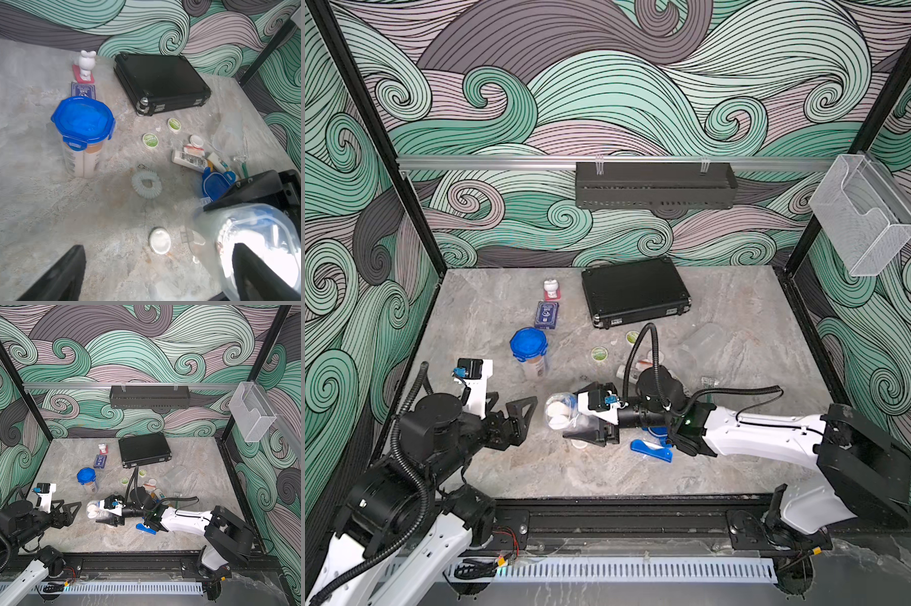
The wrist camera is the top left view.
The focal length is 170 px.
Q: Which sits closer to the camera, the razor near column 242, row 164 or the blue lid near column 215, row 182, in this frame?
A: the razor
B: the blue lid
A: B
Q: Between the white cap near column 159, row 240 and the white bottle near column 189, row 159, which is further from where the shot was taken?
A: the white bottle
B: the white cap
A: A
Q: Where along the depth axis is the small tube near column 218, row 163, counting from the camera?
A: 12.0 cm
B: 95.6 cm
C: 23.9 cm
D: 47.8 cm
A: D
